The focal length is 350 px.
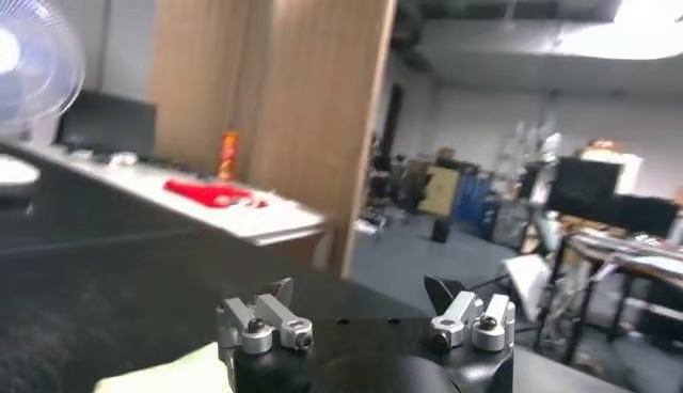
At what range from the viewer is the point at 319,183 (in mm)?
1617

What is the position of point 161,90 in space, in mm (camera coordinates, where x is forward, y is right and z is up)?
(1892, -985, 607)

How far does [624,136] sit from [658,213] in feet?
14.279

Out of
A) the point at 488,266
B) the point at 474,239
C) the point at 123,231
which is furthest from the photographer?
the point at 474,239

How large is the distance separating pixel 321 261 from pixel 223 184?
510mm

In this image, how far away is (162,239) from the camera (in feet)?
2.145

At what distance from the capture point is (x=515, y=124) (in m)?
7.338

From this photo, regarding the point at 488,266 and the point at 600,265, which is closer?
the point at 600,265

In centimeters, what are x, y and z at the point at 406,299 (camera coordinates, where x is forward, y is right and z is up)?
(279.2, 50.2, -77.4)

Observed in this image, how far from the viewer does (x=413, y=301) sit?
2772 millimetres

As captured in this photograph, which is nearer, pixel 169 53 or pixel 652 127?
pixel 169 53

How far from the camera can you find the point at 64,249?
1.724 ft

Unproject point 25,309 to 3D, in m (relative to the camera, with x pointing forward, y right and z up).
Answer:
(0.364, -0.333, -0.112)

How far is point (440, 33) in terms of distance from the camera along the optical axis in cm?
647.3

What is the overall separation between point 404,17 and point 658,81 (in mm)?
4479

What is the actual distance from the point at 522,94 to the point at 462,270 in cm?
502.8

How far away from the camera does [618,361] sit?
243.2 cm

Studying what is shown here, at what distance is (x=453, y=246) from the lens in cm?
523.6

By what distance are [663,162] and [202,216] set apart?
8.161 metres

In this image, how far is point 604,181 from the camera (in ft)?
5.969

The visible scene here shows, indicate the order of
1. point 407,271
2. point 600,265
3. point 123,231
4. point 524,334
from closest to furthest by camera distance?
1. point 123,231
2. point 600,265
3. point 524,334
4. point 407,271

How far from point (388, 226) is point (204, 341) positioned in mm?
5382

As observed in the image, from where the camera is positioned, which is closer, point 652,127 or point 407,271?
point 407,271
